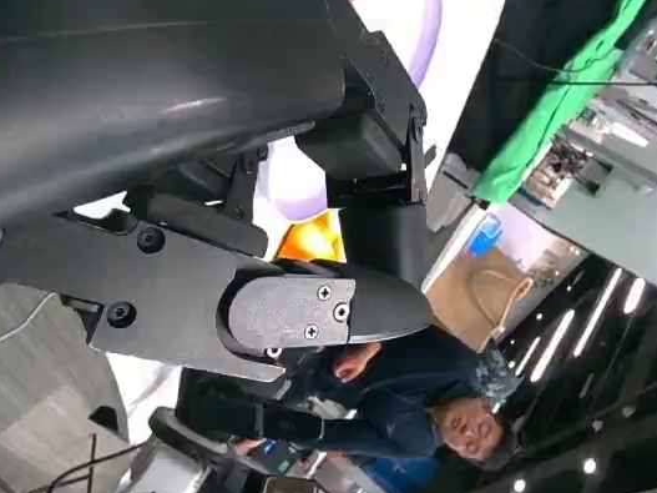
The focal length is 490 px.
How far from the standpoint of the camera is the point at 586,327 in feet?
15.50

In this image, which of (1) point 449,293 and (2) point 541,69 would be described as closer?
(2) point 541,69

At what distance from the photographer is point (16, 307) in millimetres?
1186

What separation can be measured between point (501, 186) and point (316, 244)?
2.310 ft

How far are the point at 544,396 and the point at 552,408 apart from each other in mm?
204

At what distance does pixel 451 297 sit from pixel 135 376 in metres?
1.21

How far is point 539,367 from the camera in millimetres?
5096

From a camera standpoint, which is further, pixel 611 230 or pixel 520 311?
pixel 520 311

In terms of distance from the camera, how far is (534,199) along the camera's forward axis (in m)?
6.43

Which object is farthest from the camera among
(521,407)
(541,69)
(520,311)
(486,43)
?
(520,311)

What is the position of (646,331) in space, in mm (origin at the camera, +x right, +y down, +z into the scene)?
(2758, 740, 4103)

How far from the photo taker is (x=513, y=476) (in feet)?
15.11

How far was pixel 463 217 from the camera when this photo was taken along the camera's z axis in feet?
3.82

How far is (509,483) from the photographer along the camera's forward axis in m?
4.59

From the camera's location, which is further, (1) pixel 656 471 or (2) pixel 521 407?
(2) pixel 521 407

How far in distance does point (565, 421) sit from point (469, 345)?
12.054 feet

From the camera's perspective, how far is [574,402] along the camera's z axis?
14.589ft

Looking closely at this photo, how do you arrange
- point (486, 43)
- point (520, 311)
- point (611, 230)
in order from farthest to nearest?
1. point (520, 311)
2. point (611, 230)
3. point (486, 43)

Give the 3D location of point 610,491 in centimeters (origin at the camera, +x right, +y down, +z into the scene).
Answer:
(221.5, 193.3, 373.8)

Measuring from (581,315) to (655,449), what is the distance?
6.345ft

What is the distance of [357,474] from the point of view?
524.9 cm

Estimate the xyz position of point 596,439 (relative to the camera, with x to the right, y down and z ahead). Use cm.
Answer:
(217.2, 157.5, 386.2)

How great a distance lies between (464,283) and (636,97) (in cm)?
523.1
